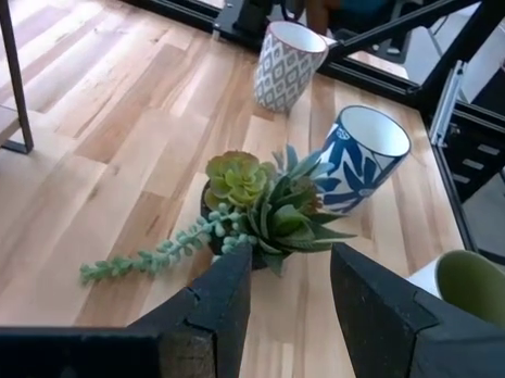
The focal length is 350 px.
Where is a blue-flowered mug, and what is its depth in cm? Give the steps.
Pixel: (360, 158)
Edges: (327, 136), (381, 183)
Apparent size = √((381 - 327)² + (183 - 136)²) = 72 px
Real size ≈ 7.7 cm
Depth = focal length × real size / apparent size = 350 × 7.7 / 72 = 37.4 cm
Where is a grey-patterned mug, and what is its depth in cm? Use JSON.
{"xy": [285, 66], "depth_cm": 47.3}
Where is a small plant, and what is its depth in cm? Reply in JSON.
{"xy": [262, 212], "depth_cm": 26.7}
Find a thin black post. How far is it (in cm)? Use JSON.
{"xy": [14, 75], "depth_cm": 29.0}
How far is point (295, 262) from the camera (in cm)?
36.1
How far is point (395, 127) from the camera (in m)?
0.40
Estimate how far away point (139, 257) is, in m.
0.31
